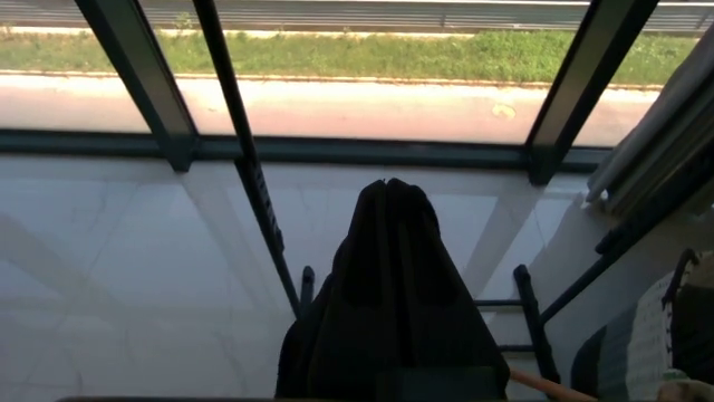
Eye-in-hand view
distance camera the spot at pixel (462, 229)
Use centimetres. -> 116cm.
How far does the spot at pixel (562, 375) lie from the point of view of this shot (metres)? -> 0.93m.
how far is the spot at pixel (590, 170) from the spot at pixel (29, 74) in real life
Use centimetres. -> 195cm.
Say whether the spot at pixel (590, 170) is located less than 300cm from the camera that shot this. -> Yes.
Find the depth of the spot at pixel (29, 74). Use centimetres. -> 124cm.
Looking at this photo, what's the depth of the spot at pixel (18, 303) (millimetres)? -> 983mm.
